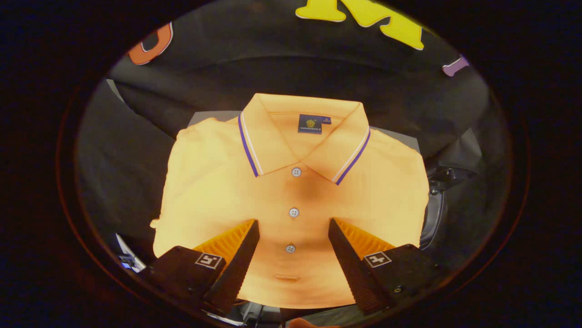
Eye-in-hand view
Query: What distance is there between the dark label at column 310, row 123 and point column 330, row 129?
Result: Estimated: 25 mm.
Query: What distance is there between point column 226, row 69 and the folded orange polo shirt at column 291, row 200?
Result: Estimated: 506 mm.
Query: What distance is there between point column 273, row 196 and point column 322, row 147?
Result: Estimated: 75 mm.
